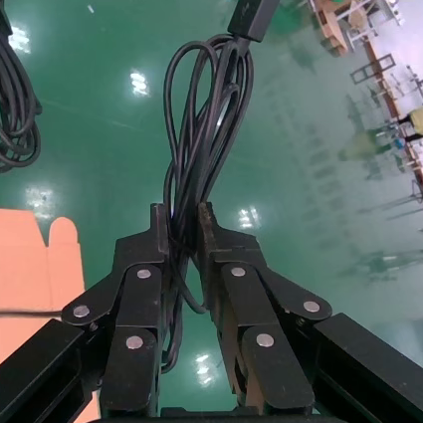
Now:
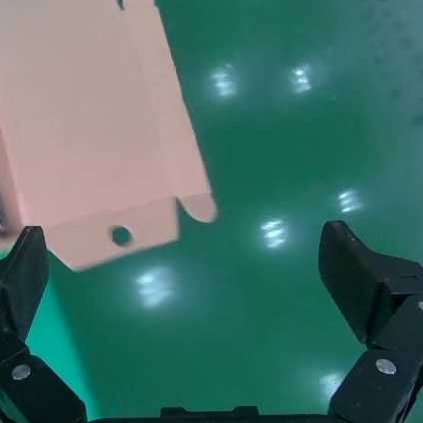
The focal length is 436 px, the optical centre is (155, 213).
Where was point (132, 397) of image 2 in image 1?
out of view
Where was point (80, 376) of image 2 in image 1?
out of view
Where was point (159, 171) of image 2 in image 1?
hidden
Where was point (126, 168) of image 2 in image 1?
hidden
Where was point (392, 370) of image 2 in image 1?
on the gripper
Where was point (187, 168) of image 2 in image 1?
hidden
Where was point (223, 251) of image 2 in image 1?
out of view
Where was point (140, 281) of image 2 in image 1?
out of view
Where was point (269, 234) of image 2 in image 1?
out of view
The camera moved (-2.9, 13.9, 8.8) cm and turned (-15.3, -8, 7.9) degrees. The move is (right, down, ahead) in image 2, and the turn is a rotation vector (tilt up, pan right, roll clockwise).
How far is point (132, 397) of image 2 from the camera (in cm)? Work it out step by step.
In image 1: out of view, so can't triangulate
Depth ~ 46.7 cm
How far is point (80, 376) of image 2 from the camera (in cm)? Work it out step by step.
In image 1: out of view, so can't triangulate
Depth ~ 43.7 cm
